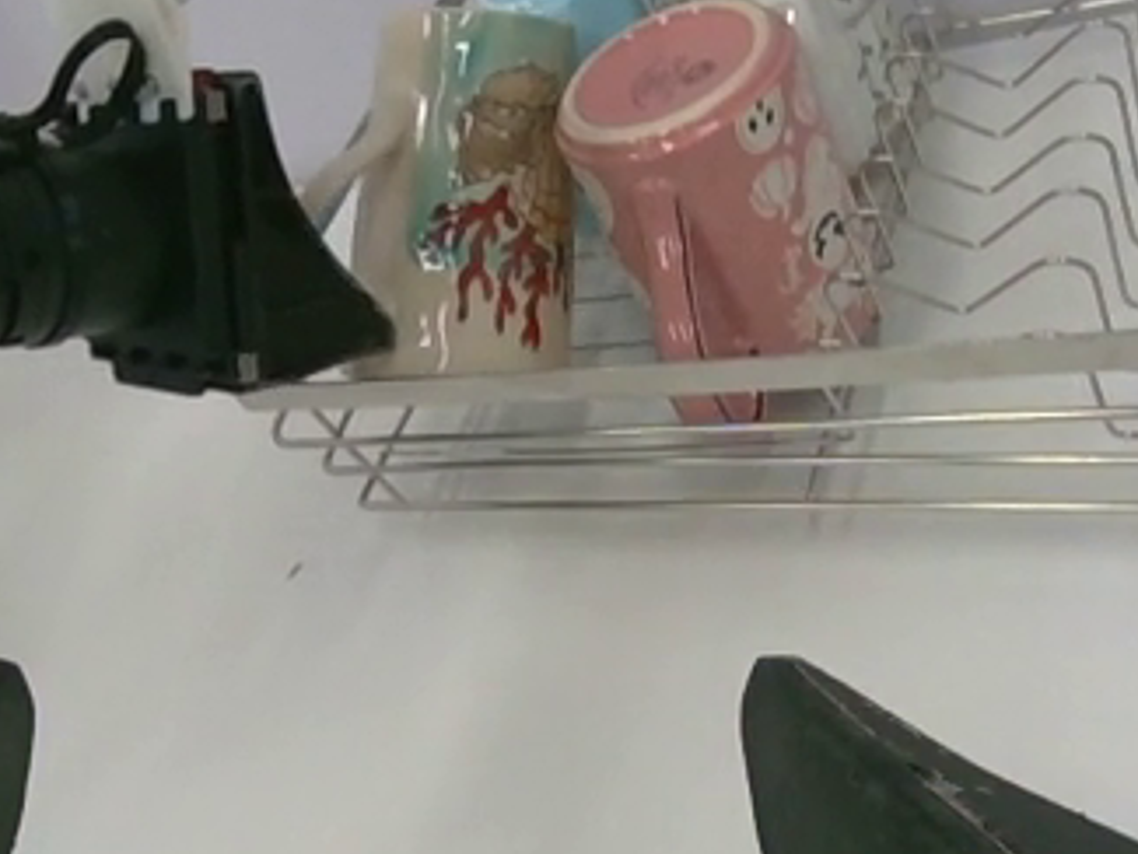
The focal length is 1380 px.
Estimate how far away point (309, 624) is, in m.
0.583
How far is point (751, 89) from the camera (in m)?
0.438
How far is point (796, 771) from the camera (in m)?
0.129
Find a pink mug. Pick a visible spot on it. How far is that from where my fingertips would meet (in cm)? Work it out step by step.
Where the fingertips would meet: at (382, 685), depth ≈ 14.9 cm
Pink mug: at (691, 134), depth ≈ 43.7 cm
Ahead = object depth - fingertip depth = 43.7 - 14.9 = 28.8 cm
Right of the fingertips ≈ 9.1 cm
Down from the fingertips ≈ -13.6 cm
Distance = √(ahead² + right² + down²) = √(28.8² + 9.1² + (-13.6)²) = 33.1 cm
